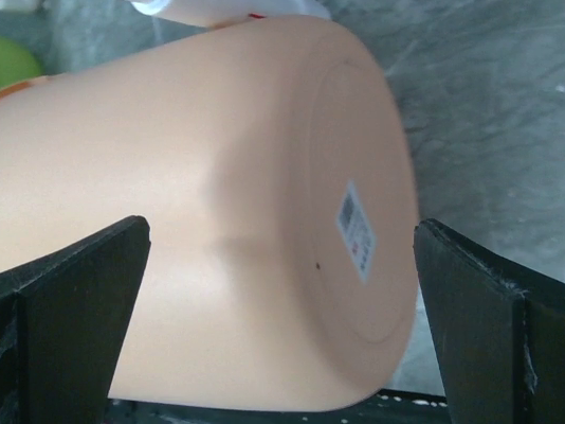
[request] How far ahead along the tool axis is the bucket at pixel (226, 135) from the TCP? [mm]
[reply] 41 mm
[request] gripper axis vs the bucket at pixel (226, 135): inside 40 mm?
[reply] Yes
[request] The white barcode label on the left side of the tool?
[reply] No
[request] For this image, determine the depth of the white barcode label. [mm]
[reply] 212 mm
